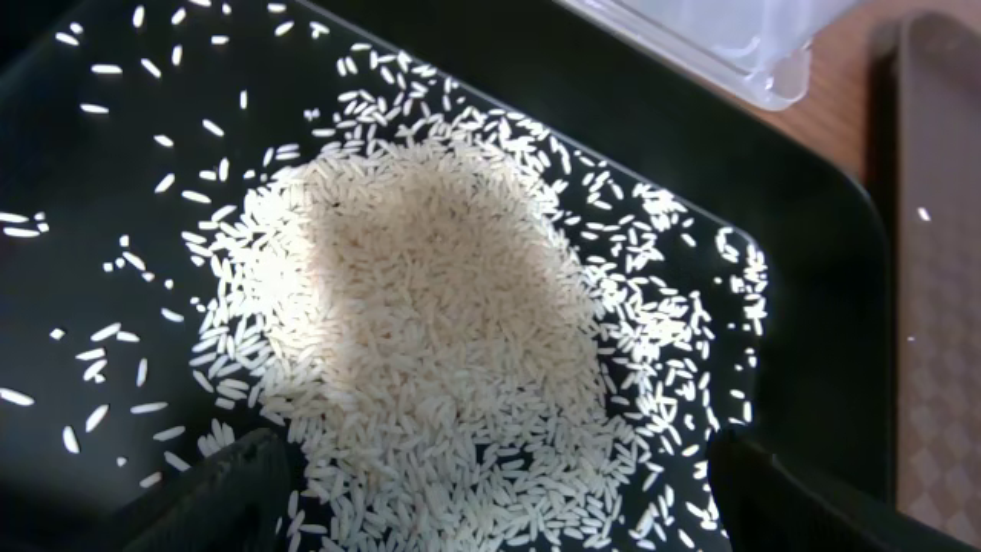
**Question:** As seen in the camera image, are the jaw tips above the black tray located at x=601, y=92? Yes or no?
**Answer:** no

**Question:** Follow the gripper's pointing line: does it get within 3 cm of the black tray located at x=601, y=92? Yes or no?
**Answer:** no

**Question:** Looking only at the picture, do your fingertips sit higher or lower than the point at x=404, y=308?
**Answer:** lower

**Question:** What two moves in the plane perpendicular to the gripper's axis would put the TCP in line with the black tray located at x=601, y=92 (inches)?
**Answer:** right 1.5 in, then up 2.1 in

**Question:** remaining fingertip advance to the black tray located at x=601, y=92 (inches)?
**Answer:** 4.3 in

